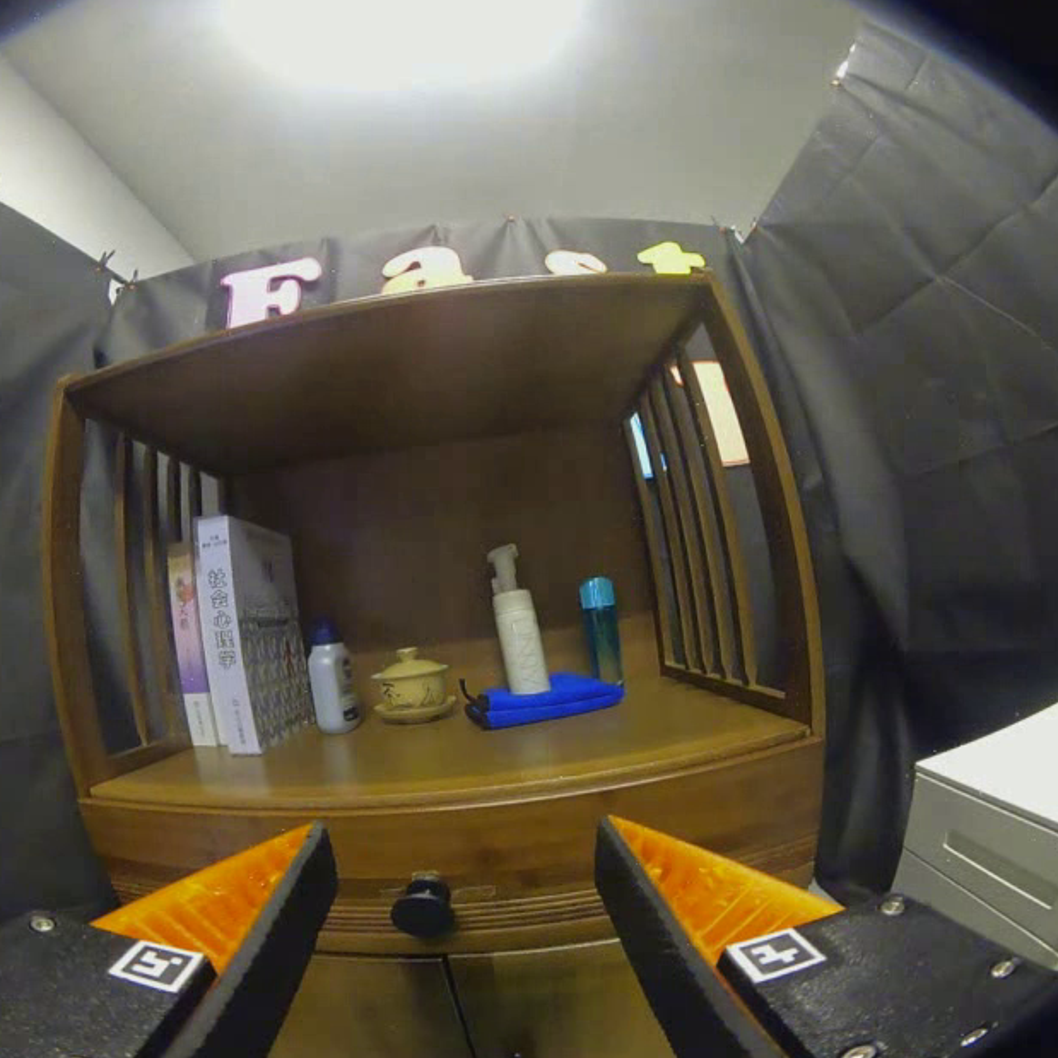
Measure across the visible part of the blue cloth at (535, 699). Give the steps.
Actual span ≈ 14.4 cm
Opposite edges: (468, 713), (618, 683)
Apparent span = √((618 - 468)² + (713 - 683)²) = 153 px
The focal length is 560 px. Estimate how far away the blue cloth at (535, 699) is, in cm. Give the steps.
Distance from the camera = focal length × actual span / apparent span = 560 × 14.4 / 153 = 52.7 cm
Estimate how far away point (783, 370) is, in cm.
117.5
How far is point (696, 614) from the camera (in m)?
0.512
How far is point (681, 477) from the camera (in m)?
0.511
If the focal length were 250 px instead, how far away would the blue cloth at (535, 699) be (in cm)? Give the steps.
Distance from the camera = focal length × actual span / apparent span = 250 × 14.4 / 153 = 23.5 cm
